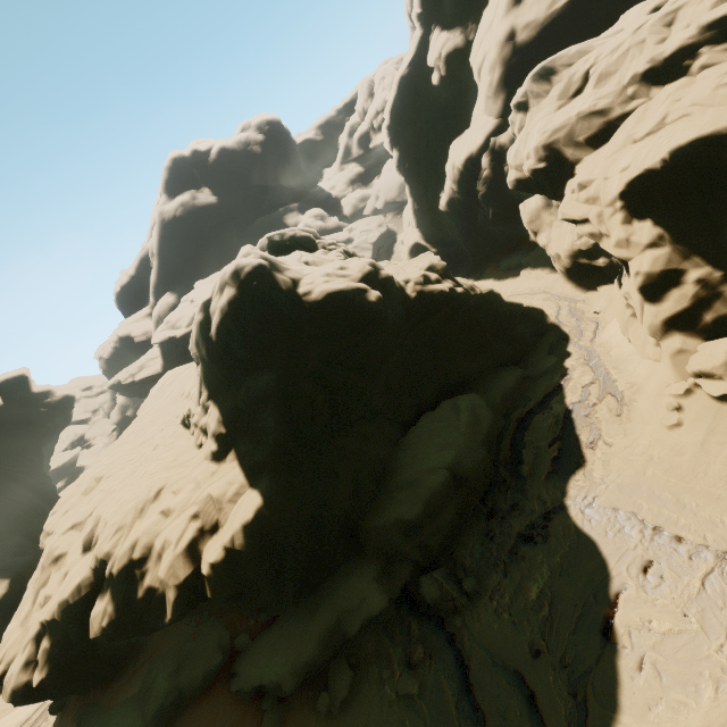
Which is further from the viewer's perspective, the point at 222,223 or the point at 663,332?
the point at 222,223

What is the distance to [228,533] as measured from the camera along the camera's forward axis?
10.4m

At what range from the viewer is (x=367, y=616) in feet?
34.8

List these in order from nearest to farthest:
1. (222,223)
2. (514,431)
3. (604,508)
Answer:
(604,508)
(514,431)
(222,223)

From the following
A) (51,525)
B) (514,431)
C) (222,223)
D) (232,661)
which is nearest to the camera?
(232,661)

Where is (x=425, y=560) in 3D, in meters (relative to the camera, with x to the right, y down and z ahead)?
(1.98, 6.29, 11.60)

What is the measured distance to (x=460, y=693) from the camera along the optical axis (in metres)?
8.64

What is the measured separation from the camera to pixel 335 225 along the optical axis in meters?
69.6

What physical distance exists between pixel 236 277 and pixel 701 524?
557 inches

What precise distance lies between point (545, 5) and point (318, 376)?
2604 cm

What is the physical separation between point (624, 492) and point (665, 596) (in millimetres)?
2892

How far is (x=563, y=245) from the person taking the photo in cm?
2117

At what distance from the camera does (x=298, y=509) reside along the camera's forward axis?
11.0 meters

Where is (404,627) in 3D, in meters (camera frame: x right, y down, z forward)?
(1.20, 7.65, 10.52)

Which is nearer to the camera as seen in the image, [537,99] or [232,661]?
[232,661]

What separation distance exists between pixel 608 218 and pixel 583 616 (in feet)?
41.6

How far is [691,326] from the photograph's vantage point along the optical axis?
11.2m

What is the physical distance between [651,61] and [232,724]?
25393mm

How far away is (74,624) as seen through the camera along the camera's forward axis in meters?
12.9

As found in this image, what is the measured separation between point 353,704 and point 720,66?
21.6m

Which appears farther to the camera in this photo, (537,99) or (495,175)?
(495,175)

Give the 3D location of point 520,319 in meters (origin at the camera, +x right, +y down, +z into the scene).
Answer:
(8.26, -2.30, 19.09)

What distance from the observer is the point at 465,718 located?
8.21 meters
